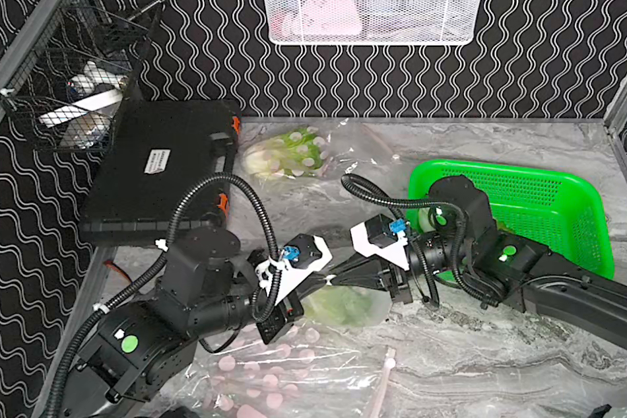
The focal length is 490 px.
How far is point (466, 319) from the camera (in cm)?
91.4
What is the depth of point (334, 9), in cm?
88.1
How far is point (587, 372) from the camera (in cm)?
85.0
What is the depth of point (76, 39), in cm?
99.8
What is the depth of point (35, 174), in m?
0.852
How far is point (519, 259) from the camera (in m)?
0.585
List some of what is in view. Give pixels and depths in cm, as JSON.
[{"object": "pink triangular card", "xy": [331, 8], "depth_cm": 88.2}, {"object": "white items in black basket", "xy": [94, 94], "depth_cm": 76.7}]
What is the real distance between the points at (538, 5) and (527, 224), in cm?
45.9
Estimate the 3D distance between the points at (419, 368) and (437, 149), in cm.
51.8
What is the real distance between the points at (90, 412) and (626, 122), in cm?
126.6
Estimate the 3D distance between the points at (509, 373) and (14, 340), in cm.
81.4
